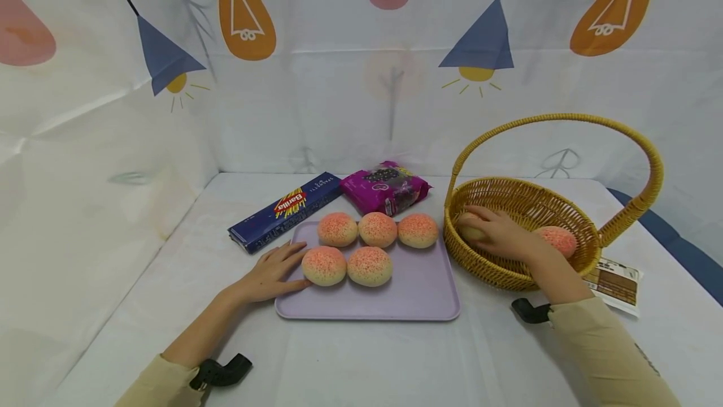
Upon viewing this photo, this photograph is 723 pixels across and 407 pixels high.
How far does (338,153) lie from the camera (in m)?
0.649

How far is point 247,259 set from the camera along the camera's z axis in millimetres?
501

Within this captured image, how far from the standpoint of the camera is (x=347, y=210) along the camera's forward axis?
594 mm

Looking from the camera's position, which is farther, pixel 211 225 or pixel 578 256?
pixel 211 225

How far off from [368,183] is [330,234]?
16.1cm

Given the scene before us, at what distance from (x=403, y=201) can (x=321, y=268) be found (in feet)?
0.822

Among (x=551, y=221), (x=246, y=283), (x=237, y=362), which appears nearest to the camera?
(x=237, y=362)

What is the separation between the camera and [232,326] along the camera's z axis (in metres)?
0.395

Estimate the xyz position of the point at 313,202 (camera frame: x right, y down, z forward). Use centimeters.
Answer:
(-10.6, -0.5, 57.4)

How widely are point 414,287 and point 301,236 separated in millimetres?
245

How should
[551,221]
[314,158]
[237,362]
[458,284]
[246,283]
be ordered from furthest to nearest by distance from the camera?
[314,158] → [551,221] → [458,284] → [246,283] → [237,362]

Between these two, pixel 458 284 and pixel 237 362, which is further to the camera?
pixel 458 284

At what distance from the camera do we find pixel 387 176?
0.574 meters

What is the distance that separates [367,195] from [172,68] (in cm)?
44.5

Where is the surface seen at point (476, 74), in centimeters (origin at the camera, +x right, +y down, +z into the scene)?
(22.0, -27.8, 49.5)

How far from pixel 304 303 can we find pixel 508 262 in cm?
37.2

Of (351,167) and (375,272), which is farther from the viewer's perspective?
(351,167)

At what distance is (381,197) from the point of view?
536mm

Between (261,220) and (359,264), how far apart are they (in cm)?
24.1

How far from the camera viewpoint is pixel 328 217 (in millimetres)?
487

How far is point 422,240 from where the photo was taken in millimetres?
468

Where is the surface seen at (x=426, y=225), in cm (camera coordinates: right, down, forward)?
(11.6, 4.1, 46.7)

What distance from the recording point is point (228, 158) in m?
0.669
